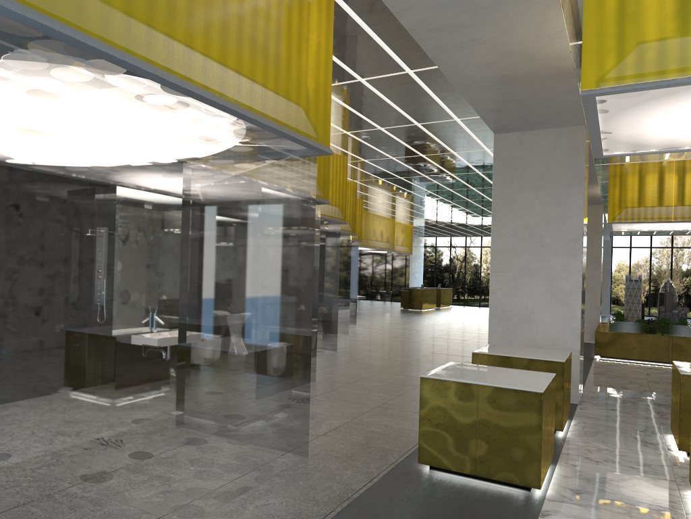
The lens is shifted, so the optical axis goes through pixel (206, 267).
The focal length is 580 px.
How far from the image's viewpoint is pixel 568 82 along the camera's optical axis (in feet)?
28.8

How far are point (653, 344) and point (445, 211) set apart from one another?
14911 millimetres

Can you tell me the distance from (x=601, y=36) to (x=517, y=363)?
17.1 ft

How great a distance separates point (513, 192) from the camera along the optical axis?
11.8 metres

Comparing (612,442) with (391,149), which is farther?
(391,149)

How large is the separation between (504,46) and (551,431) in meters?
4.91

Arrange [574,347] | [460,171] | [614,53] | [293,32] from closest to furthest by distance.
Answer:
[614,53]
[293,32]
[574,347]
[460,171]

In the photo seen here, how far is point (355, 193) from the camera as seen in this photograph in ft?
72.8

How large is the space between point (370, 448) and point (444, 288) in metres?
40.9

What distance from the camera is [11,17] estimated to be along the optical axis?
356cm

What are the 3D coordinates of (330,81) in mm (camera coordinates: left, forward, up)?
(-1605, 7330, 2375)

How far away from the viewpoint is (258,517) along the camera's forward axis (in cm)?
546

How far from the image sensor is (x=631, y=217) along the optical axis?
17.0m

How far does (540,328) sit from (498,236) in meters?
2.00

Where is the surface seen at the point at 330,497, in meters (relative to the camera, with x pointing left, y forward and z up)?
(-1.31, 6.04, -2.39)

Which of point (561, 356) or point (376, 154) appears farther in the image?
point (376, 154)

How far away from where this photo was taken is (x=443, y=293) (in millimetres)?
45017

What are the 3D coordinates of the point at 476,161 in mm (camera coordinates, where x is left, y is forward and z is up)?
(-8259, 17558, 3240)

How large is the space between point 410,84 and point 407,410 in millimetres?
5929

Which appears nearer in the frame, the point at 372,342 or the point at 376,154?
the point at 376,154

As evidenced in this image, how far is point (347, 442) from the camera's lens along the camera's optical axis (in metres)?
8.00

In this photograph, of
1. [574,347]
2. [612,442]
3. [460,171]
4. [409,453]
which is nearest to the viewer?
[409,453]

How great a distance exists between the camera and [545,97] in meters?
9.51
